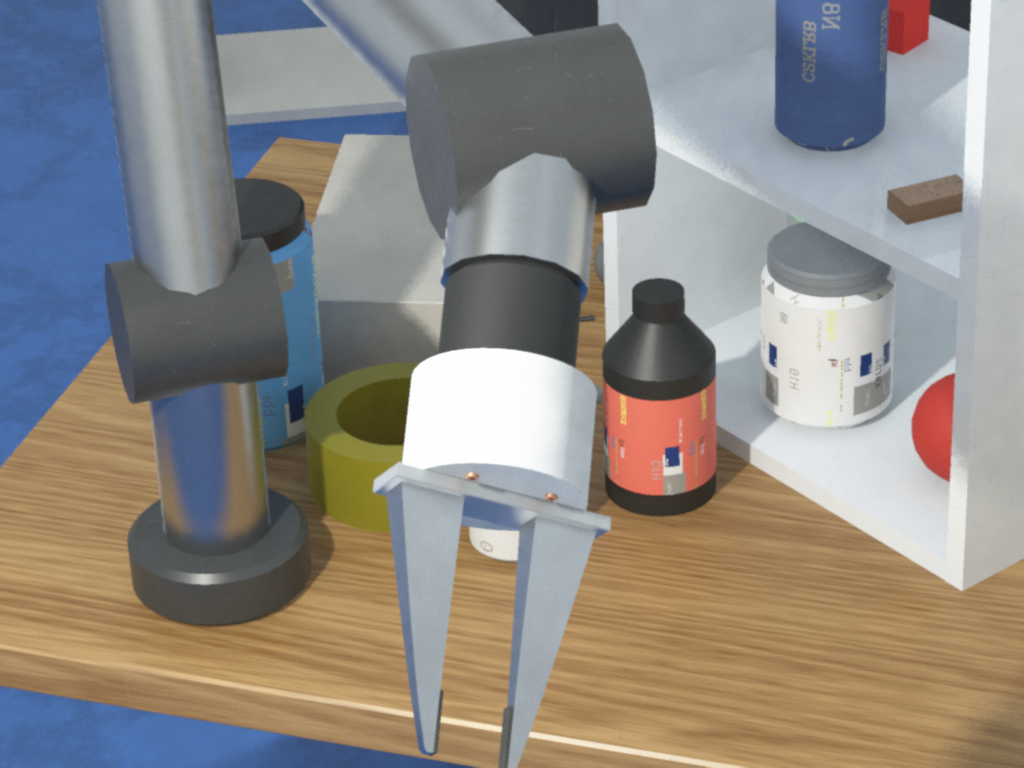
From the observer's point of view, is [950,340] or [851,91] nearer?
[851,91]

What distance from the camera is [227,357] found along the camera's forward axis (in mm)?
1620

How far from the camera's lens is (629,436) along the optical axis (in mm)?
1750

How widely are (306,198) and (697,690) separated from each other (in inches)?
24.93

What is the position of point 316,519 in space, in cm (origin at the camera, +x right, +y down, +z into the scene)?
(-11.4, 7.9, 178.2)

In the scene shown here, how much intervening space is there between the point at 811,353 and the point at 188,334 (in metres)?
0.39

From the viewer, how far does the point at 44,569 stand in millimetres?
1747

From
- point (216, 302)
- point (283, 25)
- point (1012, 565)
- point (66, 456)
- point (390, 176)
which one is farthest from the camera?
point (283, 25)

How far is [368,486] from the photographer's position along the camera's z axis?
175.4 centimetres

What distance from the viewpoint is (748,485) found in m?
1.80

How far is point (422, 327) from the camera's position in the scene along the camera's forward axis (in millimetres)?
1881

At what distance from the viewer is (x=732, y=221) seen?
6.252 ft

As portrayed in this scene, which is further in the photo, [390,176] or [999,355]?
[390,176]

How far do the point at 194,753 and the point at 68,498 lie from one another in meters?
0.99

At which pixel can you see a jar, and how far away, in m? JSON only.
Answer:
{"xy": [825, 330], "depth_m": 1.780}

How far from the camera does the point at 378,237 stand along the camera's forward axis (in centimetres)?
194.6

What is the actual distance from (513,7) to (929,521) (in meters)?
0.85

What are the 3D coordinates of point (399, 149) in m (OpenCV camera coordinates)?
(-0.076, -0.158, 2.053)
